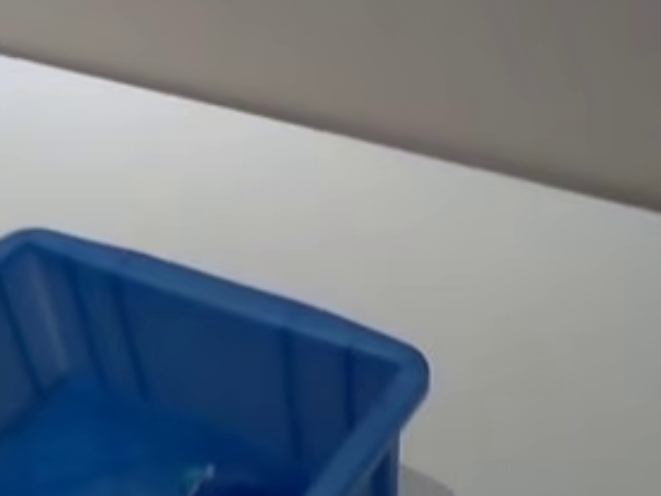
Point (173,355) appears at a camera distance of 0.355 meters.
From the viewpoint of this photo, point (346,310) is 0.434 meters away.
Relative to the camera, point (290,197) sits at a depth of 0.510 meters.
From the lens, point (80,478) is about 0.351 meters away.
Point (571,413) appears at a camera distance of 0.374 meters.
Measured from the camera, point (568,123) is 0.495 meters away.
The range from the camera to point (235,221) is 0.497 meters.
